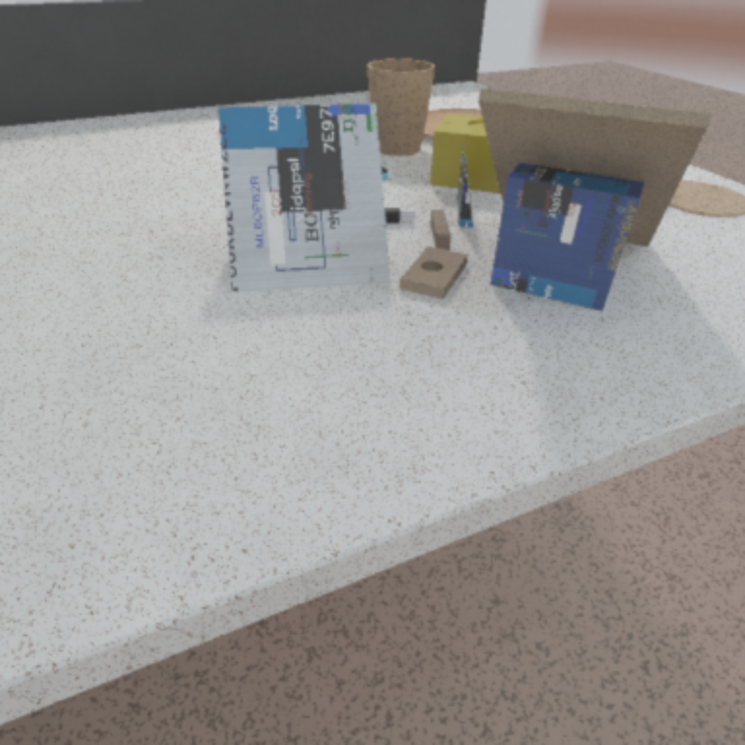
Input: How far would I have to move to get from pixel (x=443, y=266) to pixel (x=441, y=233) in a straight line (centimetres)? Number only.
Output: 5.1
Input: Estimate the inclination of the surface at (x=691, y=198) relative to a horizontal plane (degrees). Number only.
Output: 1
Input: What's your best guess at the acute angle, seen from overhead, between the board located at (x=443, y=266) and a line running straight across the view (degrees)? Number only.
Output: 65
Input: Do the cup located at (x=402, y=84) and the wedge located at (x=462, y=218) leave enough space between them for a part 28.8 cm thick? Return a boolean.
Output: false
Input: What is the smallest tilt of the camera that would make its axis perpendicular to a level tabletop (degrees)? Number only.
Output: 51
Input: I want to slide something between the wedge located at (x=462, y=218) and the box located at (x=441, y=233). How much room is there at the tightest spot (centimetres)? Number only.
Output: 1.6
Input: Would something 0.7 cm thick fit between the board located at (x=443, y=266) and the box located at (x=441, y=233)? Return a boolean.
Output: true
